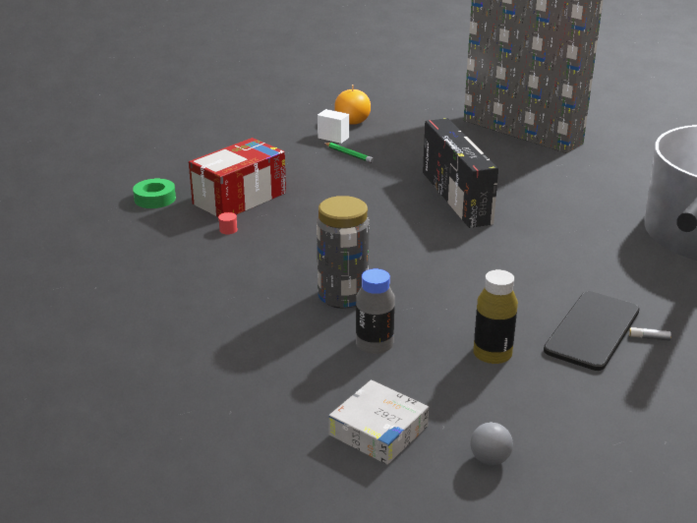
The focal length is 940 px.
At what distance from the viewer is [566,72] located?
1458mm

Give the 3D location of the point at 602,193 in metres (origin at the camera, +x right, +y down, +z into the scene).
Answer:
(0.375, -0.101, 1.393)

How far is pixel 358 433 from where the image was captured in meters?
0.902

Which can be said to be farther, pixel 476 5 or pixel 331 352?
pixel 476 5

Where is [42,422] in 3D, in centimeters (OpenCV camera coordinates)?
(-30.7, 16.1, 94.9)

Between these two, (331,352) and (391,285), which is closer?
(331,352)

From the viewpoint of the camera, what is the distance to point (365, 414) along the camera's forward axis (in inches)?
36.19

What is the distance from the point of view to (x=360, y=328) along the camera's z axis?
104.2 centimetres

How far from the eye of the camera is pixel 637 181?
142.8cm

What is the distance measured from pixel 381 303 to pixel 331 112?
0.614 meters

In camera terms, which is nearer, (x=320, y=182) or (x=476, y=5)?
(x=320, y=182)

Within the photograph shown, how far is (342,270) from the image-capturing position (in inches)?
43.05

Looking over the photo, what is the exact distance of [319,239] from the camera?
1092 millimetres

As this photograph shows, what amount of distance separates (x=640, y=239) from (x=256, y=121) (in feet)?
2.273

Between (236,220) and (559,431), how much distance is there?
1.804ft

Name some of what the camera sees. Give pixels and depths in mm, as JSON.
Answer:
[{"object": "block", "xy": [333, 126], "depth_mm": 1541}, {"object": "bottle", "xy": [495, 319], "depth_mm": 1004}, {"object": "box", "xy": [533, 49], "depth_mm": 1484}]

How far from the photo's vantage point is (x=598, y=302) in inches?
44.26

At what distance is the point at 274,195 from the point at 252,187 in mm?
50
